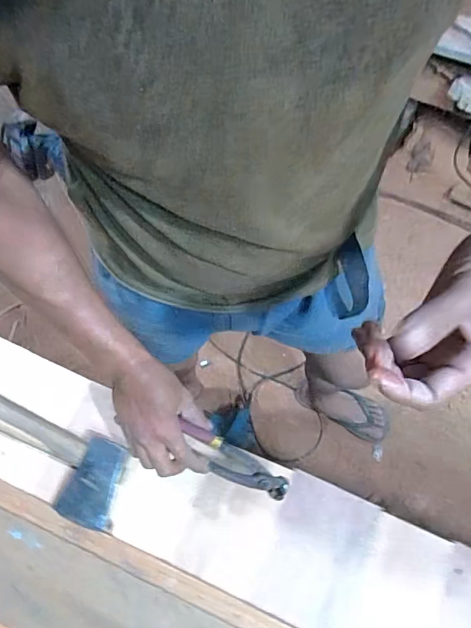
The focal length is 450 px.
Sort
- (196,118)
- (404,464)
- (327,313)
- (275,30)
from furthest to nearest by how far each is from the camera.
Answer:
(404,464), (327,313), (196,118), (275,30)

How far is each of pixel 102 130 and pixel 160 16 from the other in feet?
0.24

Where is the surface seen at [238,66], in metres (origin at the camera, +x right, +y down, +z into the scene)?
(0.000, -0.118, 0.246)

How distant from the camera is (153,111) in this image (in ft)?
0.86

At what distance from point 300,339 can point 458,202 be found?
113.2 centimetres

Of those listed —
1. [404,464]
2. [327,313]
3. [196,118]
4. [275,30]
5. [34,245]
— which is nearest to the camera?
[275,30]

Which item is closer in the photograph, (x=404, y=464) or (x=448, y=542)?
(x=448, y=542)

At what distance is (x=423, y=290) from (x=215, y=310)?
1222 mm

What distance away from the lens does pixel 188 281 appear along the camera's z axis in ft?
1.44

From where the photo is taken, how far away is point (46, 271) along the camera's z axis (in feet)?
1.40

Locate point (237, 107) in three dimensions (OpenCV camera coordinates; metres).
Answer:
(-0.001, -0.107, 0.263)

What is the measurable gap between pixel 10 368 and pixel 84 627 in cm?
36.4

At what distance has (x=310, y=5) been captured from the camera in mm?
228

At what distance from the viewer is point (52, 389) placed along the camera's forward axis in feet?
2.03

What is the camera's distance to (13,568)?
50.4 centimetres

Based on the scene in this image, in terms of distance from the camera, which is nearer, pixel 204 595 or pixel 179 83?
pixel 179 83

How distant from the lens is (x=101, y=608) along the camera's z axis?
1.594 ft

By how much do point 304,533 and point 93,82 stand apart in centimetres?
52.6

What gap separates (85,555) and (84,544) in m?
0.01

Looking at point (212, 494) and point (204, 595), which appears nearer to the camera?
point (204, 595)

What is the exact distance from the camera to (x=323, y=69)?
0.832 feet

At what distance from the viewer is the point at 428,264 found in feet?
5.25

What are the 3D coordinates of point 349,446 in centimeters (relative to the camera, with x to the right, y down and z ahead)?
(33.0, 39.5, 130.8)
